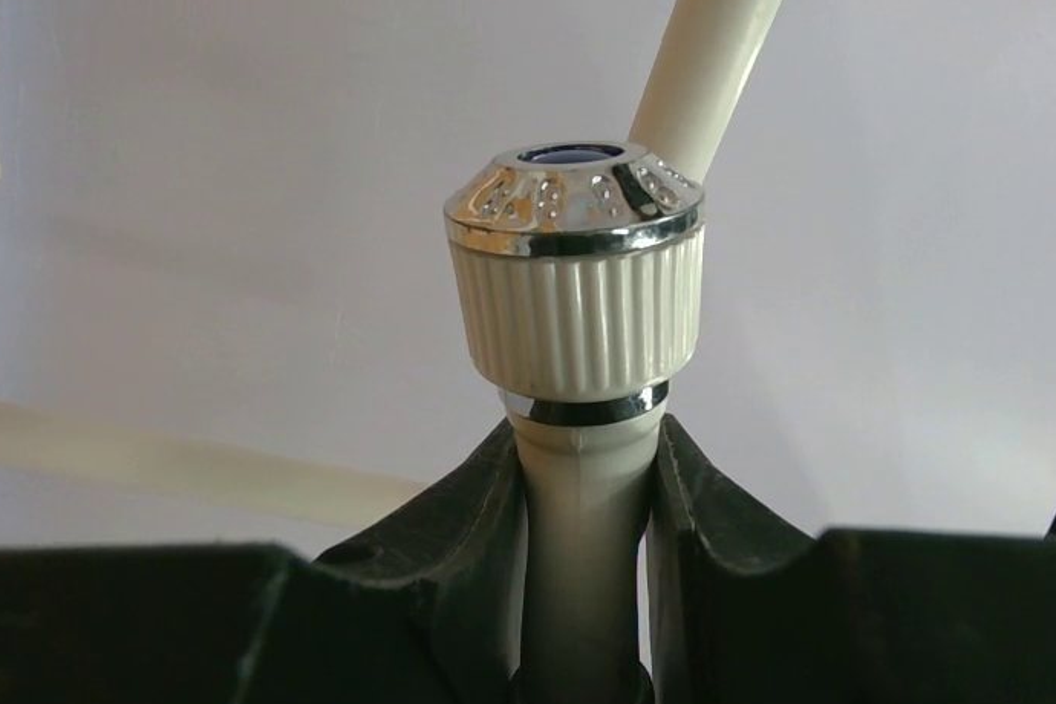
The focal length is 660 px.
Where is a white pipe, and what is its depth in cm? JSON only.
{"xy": [720, 22], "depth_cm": 16.4}
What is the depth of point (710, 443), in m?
0.581
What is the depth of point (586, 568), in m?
0.116
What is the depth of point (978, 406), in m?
0.600
